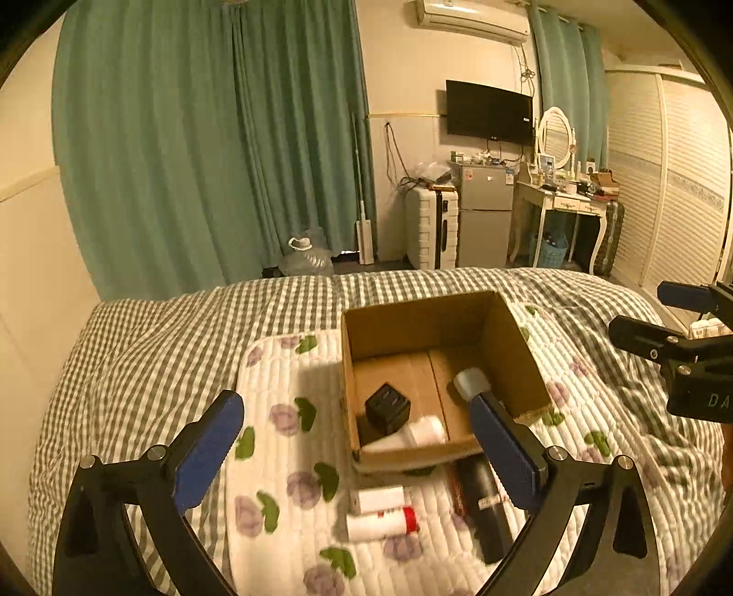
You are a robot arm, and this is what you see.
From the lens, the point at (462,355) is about 41.5 cm away.
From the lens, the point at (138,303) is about 59.0 cm away.
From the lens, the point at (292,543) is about 22.5 cm away.
